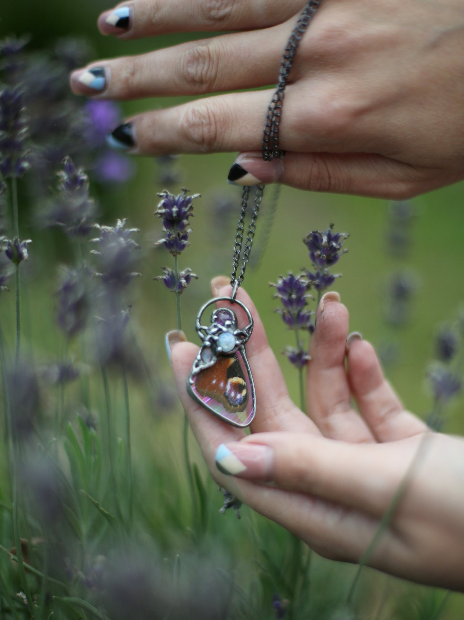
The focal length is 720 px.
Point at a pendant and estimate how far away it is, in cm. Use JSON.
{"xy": [224, 366], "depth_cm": 26.3}
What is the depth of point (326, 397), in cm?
29.4
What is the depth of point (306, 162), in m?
0.29
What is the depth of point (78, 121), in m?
0.32
